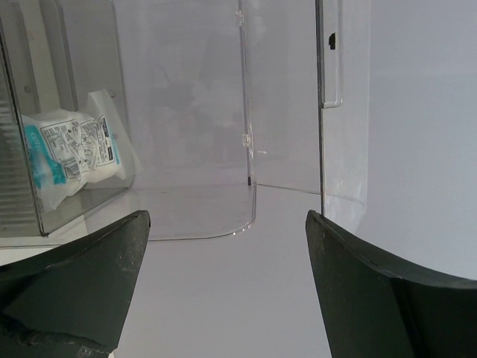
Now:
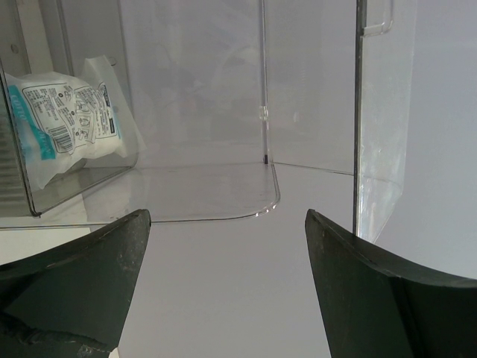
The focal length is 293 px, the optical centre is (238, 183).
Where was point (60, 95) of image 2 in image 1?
[69, 131]
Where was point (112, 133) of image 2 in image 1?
[111, 160]
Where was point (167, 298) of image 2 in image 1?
[163, 308]
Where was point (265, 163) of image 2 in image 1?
[249, 185]
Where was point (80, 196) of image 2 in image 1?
[83, 217]
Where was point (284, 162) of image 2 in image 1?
[264, 183]
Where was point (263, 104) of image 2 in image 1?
[246, 132]
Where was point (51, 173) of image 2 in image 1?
[62, 195]
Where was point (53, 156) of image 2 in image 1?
[63, 181]
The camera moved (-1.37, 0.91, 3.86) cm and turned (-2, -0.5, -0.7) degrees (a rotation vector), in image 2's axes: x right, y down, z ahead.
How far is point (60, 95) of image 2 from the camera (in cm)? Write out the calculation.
Same point in image 1: (69, 131)
Lens distortion: small
Corrected for the turn = (69, 131) rotated by (2, 0.5, 0.7) degrees = (72, 119)
Parallax in y = 119 - 95 = 24 px
Pixels from centre = 119 - 183 = -64 px
Depth = (focal length * move down - pixels from centre * move ahead) / parallax = (293 * 0.91 - (-64) * 3.86) / 24 = (266.63 - (-247.04)) / 24 = 513.67 / 24 = 21.4 cm
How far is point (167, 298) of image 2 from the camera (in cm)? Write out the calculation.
Same point in image 1: (163, 308)
Lens distortion: small
Corrected for the turn = (163, 308) rotated by (2, 0.5, 0.7) degrees = (165, 295)
Parallax in y = 295 - 298 = -3 px, too small to triangulate
Estimated depth: about 59.7 cm
